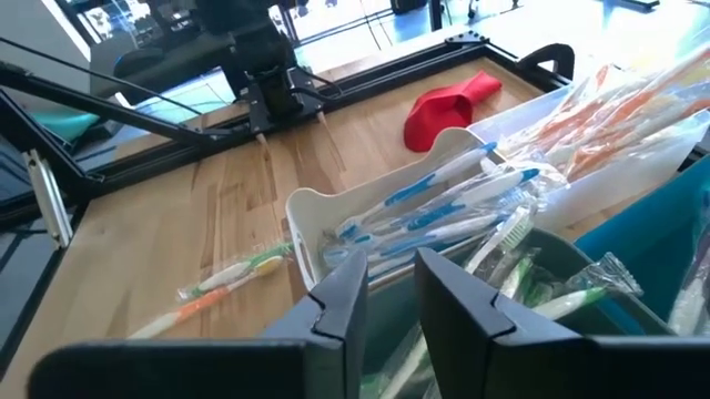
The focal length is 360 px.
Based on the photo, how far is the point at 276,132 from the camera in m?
0.603

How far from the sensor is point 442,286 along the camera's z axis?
0.079 meters

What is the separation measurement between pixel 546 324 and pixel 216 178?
55.1 cm

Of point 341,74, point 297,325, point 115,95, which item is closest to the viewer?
point 297,325

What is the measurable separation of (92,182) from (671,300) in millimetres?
749

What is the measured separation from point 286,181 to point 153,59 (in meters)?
0.629

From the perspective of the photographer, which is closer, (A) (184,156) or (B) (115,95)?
(A) (184,156)

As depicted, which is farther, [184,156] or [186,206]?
[184,156]

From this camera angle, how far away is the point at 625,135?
1.046 feet

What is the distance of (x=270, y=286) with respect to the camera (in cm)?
37.5

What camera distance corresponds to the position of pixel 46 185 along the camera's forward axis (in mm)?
519

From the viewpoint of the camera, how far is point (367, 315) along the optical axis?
0.255 metres

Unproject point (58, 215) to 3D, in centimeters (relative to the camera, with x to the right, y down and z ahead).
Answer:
(-44.8, 2.6, 52.0)

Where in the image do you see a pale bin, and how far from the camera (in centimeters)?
[422,216], 31.8 centimeters

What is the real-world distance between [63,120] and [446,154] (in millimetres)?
3423

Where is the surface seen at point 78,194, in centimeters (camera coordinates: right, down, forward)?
(-46.0, -0.5, 57.3)

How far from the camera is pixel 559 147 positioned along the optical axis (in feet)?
1.103

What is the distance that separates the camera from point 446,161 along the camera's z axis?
360 mm
